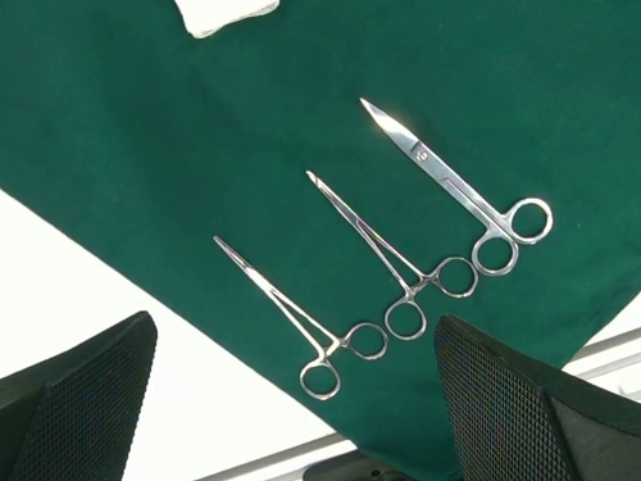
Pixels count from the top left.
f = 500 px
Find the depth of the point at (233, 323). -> 30.2 cm
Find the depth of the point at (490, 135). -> 28.5 cm
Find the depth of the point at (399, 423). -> 33.3 cm
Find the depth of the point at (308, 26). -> 26.0 cm
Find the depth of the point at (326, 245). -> 29.4 cm
